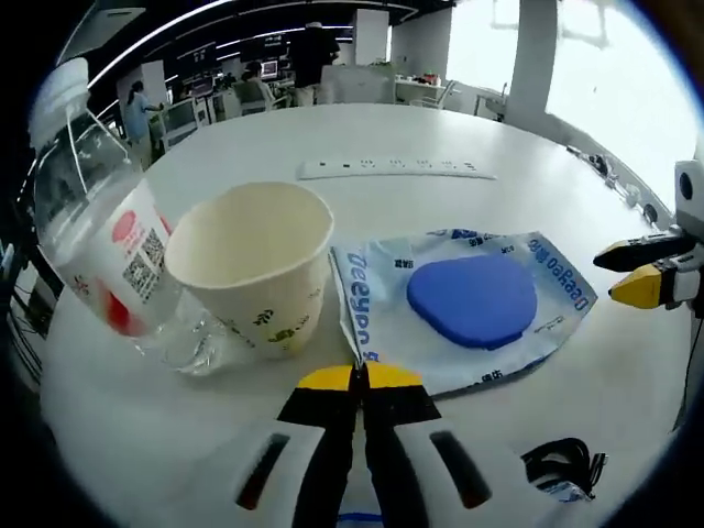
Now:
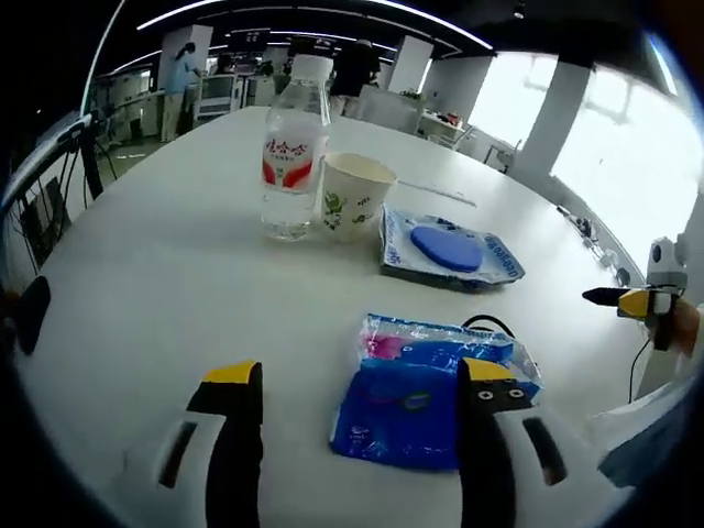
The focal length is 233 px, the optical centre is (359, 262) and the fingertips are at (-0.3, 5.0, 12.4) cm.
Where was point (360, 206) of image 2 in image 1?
[263, 325]
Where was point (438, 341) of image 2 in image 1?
out of view
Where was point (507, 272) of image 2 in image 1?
[573, 303]
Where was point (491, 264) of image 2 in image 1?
[548, 297]
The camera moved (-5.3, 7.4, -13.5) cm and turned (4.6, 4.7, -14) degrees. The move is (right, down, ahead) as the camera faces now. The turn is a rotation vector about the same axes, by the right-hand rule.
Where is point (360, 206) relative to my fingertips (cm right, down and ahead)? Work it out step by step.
In image 1: (263, 325)
Lens distortion: small
Corrected for the turn = (263, 325) rotated by (-4.6, -4.7, 14) degrees = (222, 319)
Disparity in x = 222 - 360 = -138 px
Pixels from centre = 222 - 359 = -137 px
Depth = (focal length * move right - pixels from centre * move ahead) / disparity = (233 * (-5.3) - (-137) * (-13.5)) / (-138) = (-1234.9 - 1849.5) / (-138) = -3084.4 / (-138) = 22.4 cm
Right of the camera = (x - centre x) * depth / focal length = (360 - 359) * 22.4 / 233 = 0.1 cm
Down from the camera = (y - centre y) * depth / focal length = (206 - 262) * 22.4 / 233 = -5.4 cm
From the fingertips = (right, down, depth) - fingertips = (0.1, -5.4, 22.4) - (-0.3, 5.0, 12.4) = (0.4, -10.4, 10.0) cm
Between the fingers? no
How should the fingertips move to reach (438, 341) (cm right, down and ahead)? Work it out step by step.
In image 1: out of view, so can't triangulate
Depth by eye ≈ 15.0 cm
Right of the camera ≈ 5.6 cm
Down from the camera ≈ 5.6 cm
From the fingertips = (right, down, depth) - fingertips = (5.6, 5.6, 15.0) - (-0.3, 5.0, 12.4) = (5.9, 0.6, 2.6) cm
Between the fingers? no
